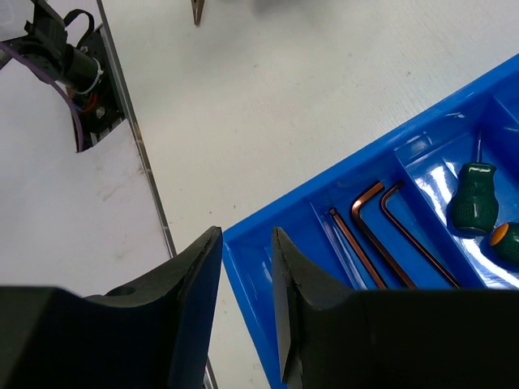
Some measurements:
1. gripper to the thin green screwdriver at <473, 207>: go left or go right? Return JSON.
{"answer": "right"}
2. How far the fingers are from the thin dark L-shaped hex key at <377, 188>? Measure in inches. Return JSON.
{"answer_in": 7.9}
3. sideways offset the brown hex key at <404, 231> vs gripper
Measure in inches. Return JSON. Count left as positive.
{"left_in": -5.6}
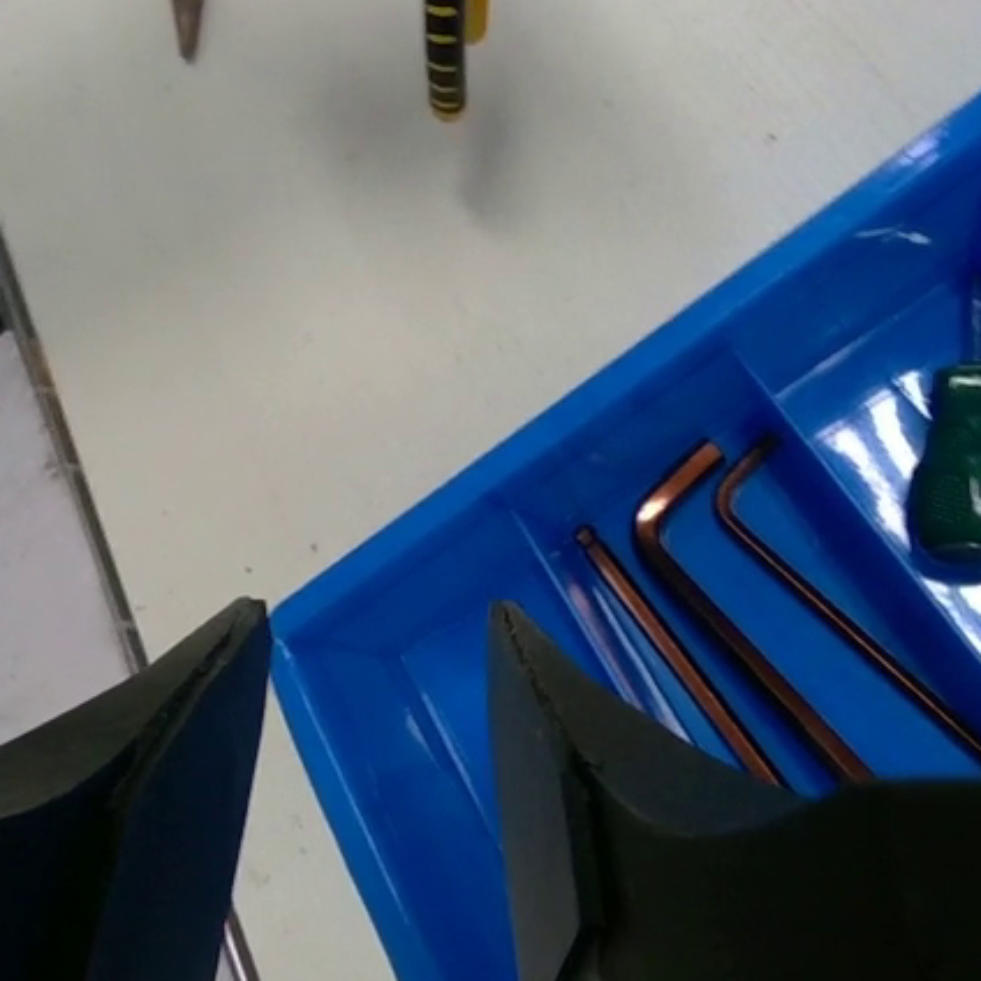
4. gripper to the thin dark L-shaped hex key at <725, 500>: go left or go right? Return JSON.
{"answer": "right"}
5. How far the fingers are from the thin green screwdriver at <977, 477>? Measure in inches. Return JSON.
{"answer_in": 7.8}
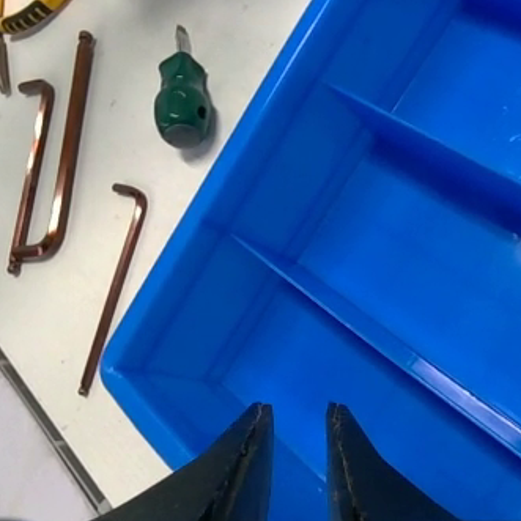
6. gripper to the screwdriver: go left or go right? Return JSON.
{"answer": "left"}
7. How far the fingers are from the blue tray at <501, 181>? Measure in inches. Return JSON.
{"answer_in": 5.8}
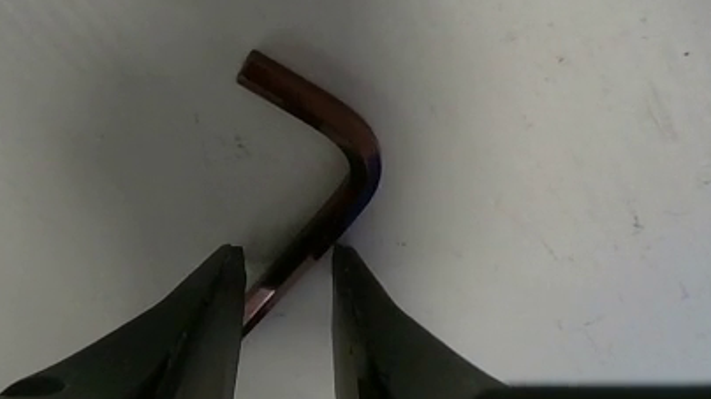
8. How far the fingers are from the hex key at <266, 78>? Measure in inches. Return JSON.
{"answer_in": 1.8}
